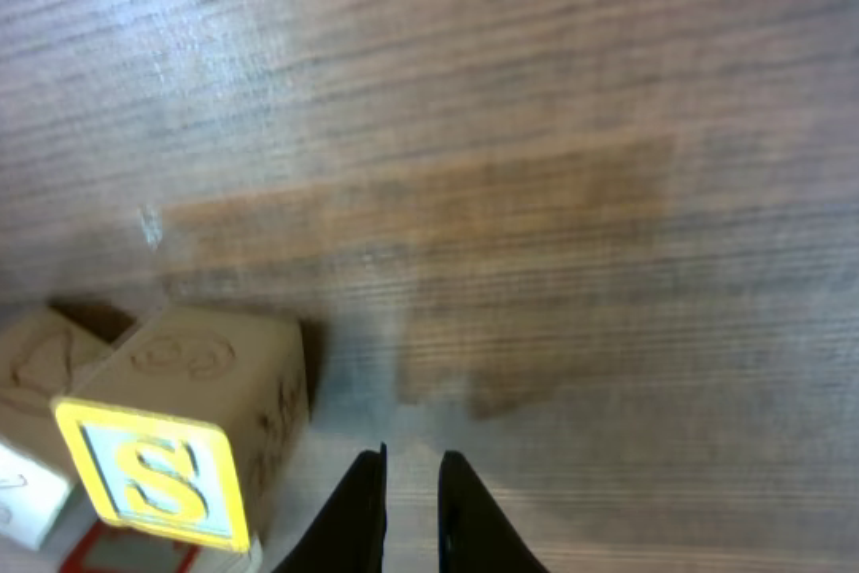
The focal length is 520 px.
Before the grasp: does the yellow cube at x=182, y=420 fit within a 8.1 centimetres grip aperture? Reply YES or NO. YES
